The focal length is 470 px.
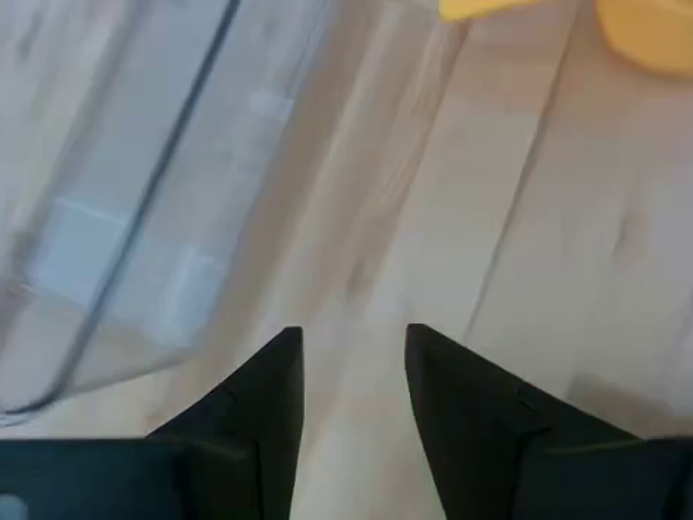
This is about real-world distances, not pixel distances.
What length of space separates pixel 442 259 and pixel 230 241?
102 millimetres

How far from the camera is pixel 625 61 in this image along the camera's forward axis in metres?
0.22

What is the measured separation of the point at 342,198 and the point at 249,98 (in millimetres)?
77

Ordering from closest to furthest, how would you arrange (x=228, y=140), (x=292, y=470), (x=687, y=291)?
(x=292, y=470)
(x=687, y=291)
(x=228, y=140)

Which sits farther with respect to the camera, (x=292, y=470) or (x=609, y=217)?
(x=609, y=217)

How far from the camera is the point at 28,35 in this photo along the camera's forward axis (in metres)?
0.28

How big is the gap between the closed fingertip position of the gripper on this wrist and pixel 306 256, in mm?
116

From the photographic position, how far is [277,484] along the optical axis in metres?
0.07

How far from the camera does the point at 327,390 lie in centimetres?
20.9

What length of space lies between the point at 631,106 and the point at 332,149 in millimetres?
132

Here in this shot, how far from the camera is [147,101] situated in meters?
0.25

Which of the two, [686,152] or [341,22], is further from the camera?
[341,22]

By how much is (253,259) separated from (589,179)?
154mm

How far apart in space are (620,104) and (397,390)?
158 millimetres

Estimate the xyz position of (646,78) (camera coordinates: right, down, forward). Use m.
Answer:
(0.130, -0.079, 0.213)

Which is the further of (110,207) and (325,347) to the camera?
(110,207)

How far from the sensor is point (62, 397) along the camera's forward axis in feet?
0.75

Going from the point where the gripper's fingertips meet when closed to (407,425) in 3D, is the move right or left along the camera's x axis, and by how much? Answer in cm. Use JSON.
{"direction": "right", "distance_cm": 2.4}

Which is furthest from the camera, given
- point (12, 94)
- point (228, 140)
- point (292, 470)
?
point (12, 94)

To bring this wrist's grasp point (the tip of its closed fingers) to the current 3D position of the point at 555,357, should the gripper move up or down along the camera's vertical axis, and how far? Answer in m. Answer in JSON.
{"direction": "down", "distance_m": 0.020}

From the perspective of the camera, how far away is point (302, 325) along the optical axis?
0.709 feet

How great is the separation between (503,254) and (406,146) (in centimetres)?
6.7

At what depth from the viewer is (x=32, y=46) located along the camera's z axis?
0.28m

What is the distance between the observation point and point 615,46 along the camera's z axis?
21.1 centimetres

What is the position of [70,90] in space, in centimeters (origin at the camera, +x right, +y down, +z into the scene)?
(-16.4, -10.1, 26.5)

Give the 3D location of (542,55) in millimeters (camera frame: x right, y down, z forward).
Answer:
(90, -94, 222)

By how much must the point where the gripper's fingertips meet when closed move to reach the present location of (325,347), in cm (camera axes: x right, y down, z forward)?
(-1.1, 2.0, 10.3)
